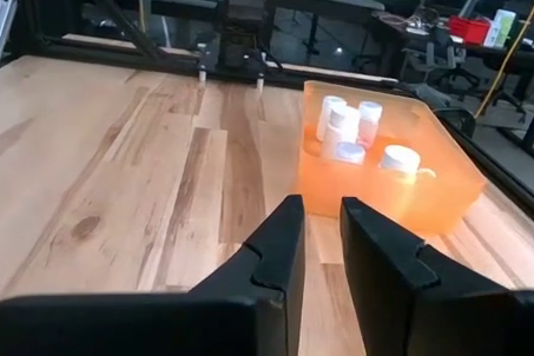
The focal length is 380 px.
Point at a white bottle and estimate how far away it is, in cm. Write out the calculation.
Position in the image: (371, 109)
Endpoints: (369, 148), (370, 102)
Span in pixels = sqrt((370 - 369)**2 + (148 - 102)**2) = 46 px
Real span ~ 6.8 cm
Depth = focal length * real span / span in pixels = 380 * 6.8 / 46 = 56.2 cm
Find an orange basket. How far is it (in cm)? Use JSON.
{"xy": [427, 202], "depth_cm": 37.4}
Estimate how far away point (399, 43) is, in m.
2.67
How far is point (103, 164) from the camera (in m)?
0.41
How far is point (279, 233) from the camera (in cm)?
8.0
